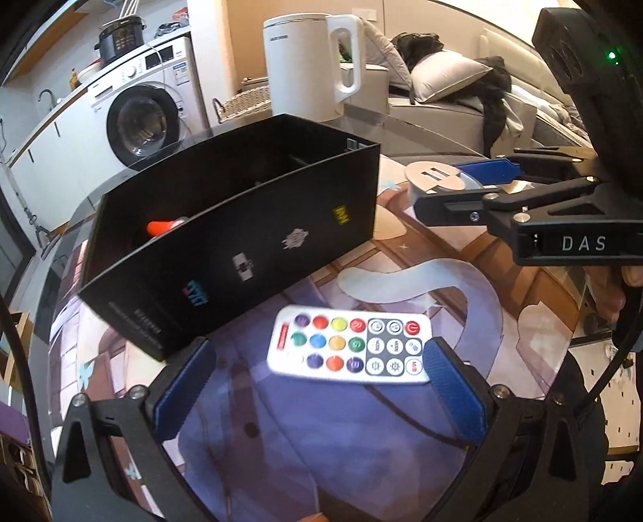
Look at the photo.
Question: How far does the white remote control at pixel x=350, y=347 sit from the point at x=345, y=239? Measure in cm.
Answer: Approximately 7.2 cm.

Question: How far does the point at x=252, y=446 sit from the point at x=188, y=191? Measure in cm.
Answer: Approximately 19.4 cm.

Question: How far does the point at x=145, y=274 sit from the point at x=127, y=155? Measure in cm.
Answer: Approximately 136.7 cm.

